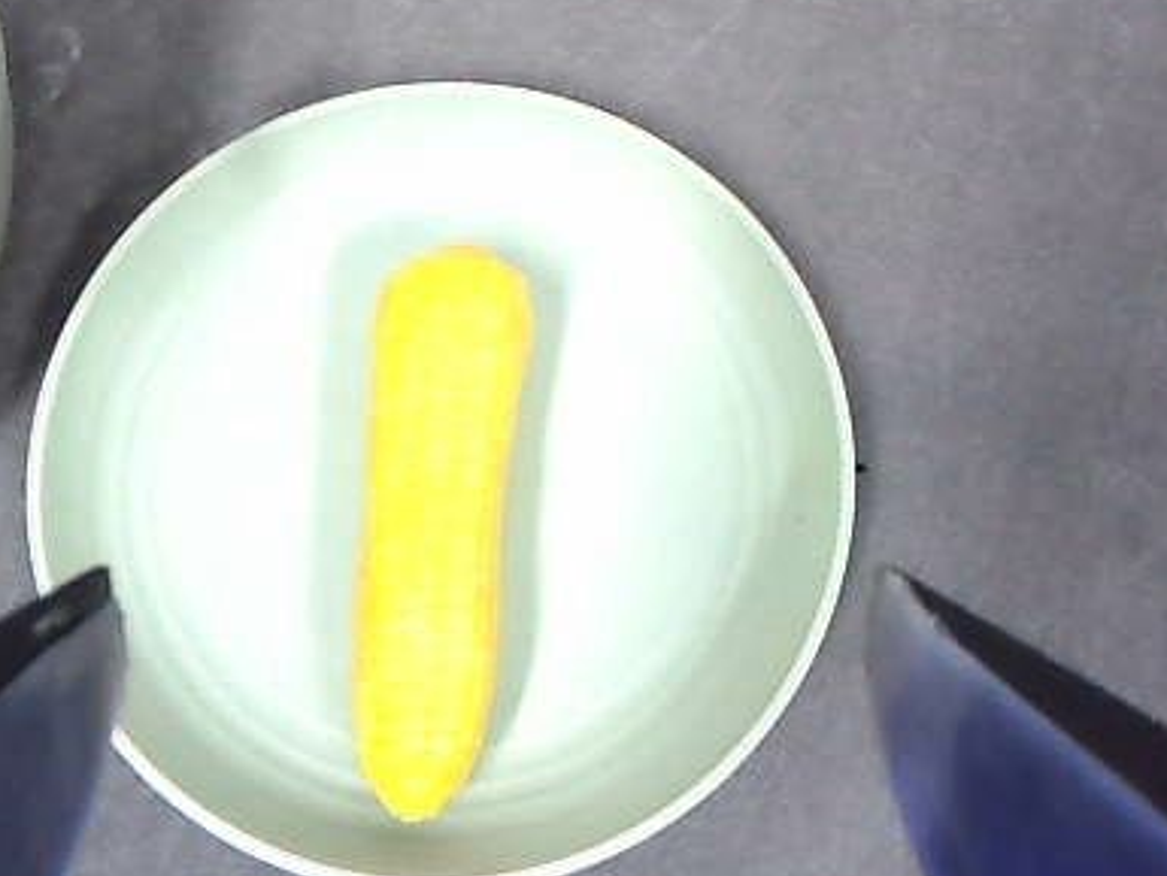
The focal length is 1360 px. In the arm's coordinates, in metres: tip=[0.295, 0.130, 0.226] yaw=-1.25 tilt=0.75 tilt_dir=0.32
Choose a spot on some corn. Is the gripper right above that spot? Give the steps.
Corn: at (438, 528)
Where the gripper would land: (481, 773)
Offset right in the image ≈ -0.012 m
Offset up in the image ≈ 0.050 m
Image right, in the arm's axes = (cos(yaw), sin(yaw)) = (cos(-1.25), sin(-1.25)) = (0.315, -0.949)
Image up, in the arm's axes = (-sin(yaw), cos(yaw)) = (0.949, 0.315)
Move = offset right × image right + offset up × image up = -0.012 × (0.315, -0.949) + 0.050 × (0.949, 0.315) = (0.044, 0.027) m
New position = tip + move = (0.295, 0.130) + (0.044, 0.027) = (0.339, 0.157) m
Length of the move = √(0.044² + 0.027²) = 0.052 m
Lined up (within 0.02 m)? 0.052 ≥ 0.02, so no
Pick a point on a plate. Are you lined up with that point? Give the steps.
Plate: at (716, 371)
Where the gripper would land: (481, 773)
Offset right in the image ≈ 0.060 m
Offset up in the image ≈ 0.100 m
Image right, in the arm's axes = (cos(yaw), sin(yaw)) = (cos(-1.25), sin(-1.25)) = (0.315, -0.949)
Image up, in the arm's axes = (-sin(yaw), cos(yaw)) = (0.949, 0.315)
Move = offset right × image right + offset up × image up = 0.060 × (0.315, -0.949) + 0.100 × (0.949, 0.315) = (0.114, -0.025) m
New position = tip + move = (0.295, 0.130) + (0.114, -0.025) = (0.409, 0.105) m
Length of the move = √(0.114² + (-0.025)²) = 0.117 m
Lined up (within 0.02 m)? 0.117 ≥ 0.02, so no
